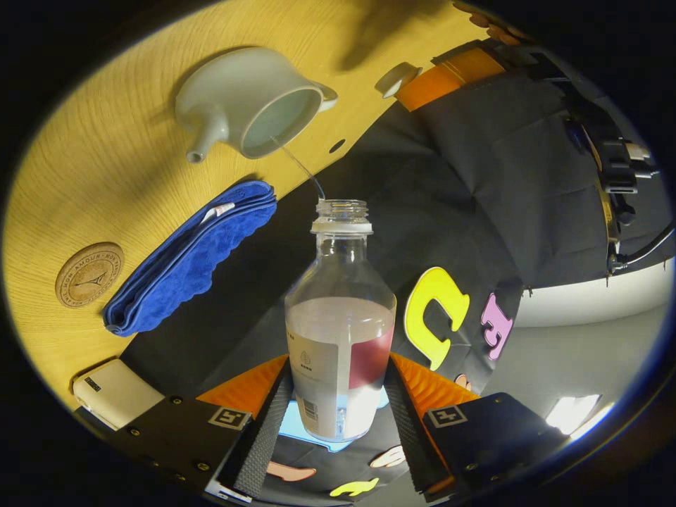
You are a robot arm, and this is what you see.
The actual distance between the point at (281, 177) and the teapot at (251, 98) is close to 36 cm.
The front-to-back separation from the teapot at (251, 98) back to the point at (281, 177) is 34 cm.
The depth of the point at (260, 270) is 49 cm.
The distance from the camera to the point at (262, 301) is 47 cm.
